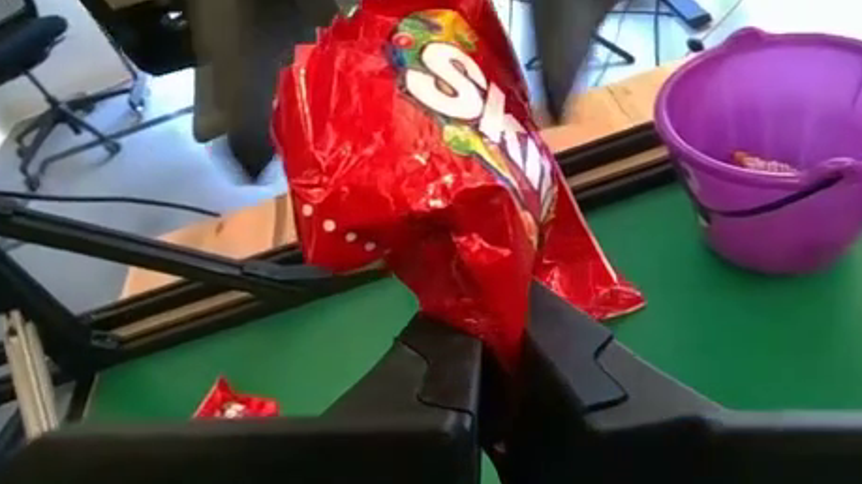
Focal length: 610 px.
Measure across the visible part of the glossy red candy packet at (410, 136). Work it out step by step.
True size ≈ 5.7 cm
Edge pixels: (355, 11), (511, 363)
Size in pixels = √((511 − 355)² + (363 − 11)²) = 385 px
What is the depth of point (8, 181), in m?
2.836
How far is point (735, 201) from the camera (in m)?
0.396
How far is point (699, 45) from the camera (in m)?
2.088
